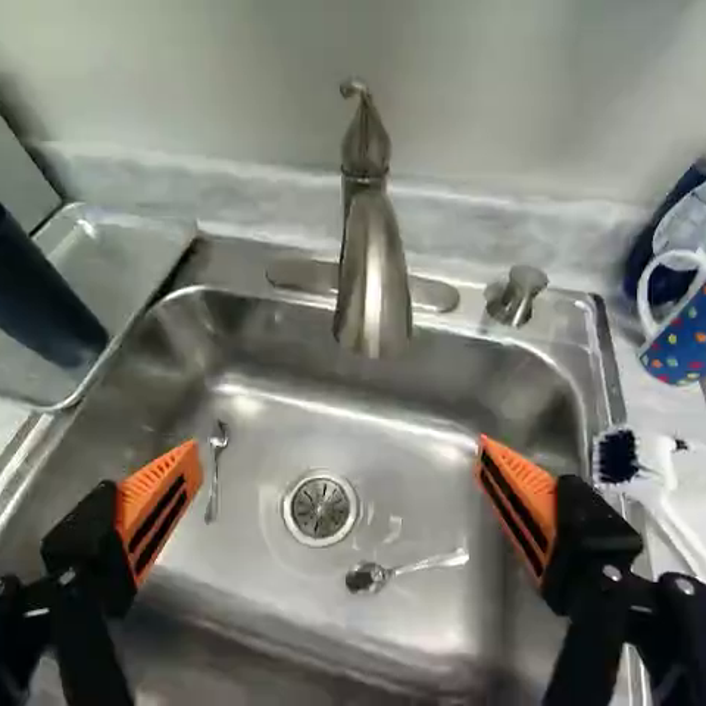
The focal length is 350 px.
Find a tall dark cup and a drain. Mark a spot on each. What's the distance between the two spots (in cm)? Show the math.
Tall dark cup: at (46, 309), depth ≈ 35.0 cm
Drain: at (319, 506), depth ≈ 54.7 cm
Difference across the image ≈ 38.4 cm
Depth difference = 54.7 − 35.0 = 19.7 cm
Straight-line distance = √(difference across the image² + depth difference²) = √(38.4² + 19.7²) = 43.2 cm
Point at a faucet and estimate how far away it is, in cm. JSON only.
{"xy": [372, 324], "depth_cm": 21.5}
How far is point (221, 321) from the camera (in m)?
0.53
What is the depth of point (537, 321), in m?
0.44
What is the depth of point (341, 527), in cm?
53.0
